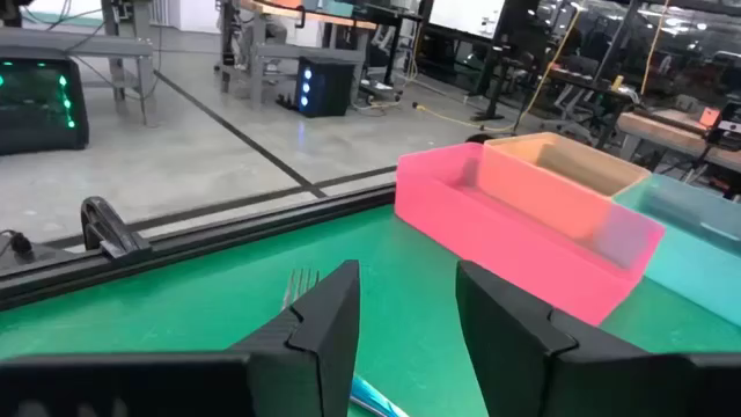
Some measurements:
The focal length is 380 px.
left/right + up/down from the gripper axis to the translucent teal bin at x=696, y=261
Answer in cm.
Right: 33.3 cm and down: 12.9 cm.

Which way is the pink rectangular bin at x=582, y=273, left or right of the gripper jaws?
Right.

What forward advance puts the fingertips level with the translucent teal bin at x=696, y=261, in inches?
Approximately 10.2 in.

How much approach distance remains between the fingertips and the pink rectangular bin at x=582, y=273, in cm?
Approximately 17.3 cm.

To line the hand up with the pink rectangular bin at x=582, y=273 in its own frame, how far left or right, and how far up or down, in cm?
Right: 15.9 cm and down: 9.6 cm.

